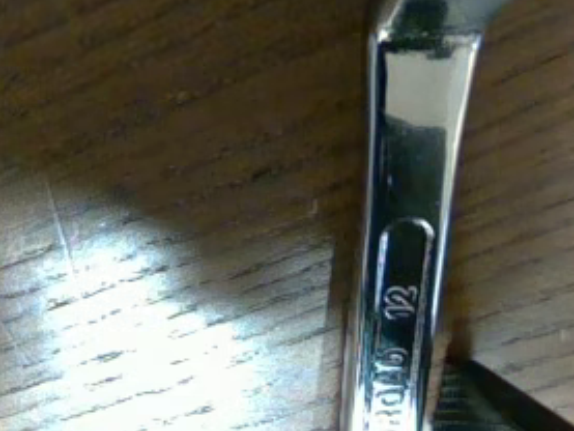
Find the depth of the surface at column 268, row 243.
(A) 8.6 cm
(B) 4.8 cm
(C) 1.4 cm
(D) 2.6 cm
(A)
Straight-line distance, the surface at column 268, row 243 to the surface at column 222, row 197?
0.9 cm
What distance is the surface at column 222, row 197 from the camera at?
(A) 8.3 cm
(B) 4.5 cm
(A)
